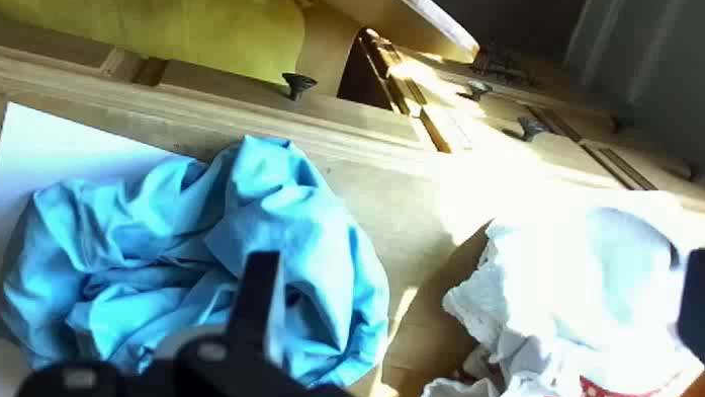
Estimate the camera's range to the surface at (134, 330). (Unit: mm)
=> roughly 515 mm
Tell me how far into the scene the blue fabric at (180, 253) sits, measured from the camera. (Unit: mm)
=> roughly 536 mm
What's the camera depth reading for the surface at (54, 26)? (Unit: mm)
=> roughly 745 mm
The surface at (326, 305) or the surface at (504, 58), which one's closer?
=> the surface at (326, 305)
what is distance of the surface at (612, 341) to the camera
(Unit: mm)
=> roughly 568 mm
